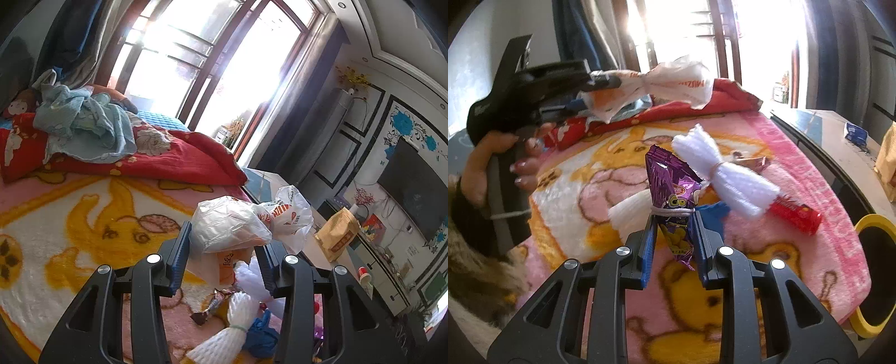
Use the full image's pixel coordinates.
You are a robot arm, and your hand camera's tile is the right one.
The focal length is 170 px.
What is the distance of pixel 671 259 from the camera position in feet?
0.594

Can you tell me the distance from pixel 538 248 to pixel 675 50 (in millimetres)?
1697

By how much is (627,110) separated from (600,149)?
0.584 ft

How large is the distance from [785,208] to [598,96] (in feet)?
0.890

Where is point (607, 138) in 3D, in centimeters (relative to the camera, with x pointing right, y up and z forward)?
(-19.4, 12.0, 48.6)

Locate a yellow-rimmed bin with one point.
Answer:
(868, 224)

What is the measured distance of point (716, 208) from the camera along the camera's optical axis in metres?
0.208

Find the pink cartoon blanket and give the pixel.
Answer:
(810, 266)

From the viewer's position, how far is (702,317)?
0.123 metres

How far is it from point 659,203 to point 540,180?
0.461 metres

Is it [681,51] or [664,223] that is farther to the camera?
[681,51]

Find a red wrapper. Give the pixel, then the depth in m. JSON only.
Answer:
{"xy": [797, 217], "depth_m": 0.164}

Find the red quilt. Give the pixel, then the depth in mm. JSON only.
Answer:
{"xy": [728, 98], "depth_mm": 491}

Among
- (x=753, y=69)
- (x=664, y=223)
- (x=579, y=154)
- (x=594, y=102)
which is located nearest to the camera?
(x=664, y=223)

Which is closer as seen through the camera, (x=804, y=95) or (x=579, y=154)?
(x=579, y=154)

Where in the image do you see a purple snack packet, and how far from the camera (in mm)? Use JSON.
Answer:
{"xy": [669, 182], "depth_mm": 111}

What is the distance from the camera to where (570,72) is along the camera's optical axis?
0.365ft

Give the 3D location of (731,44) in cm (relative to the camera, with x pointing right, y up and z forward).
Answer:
(55.7, 124.7, 118.3)

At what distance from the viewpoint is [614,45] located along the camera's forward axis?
978mm

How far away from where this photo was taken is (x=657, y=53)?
127.8 cm

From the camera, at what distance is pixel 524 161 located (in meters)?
0.114

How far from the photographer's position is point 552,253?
0.198m
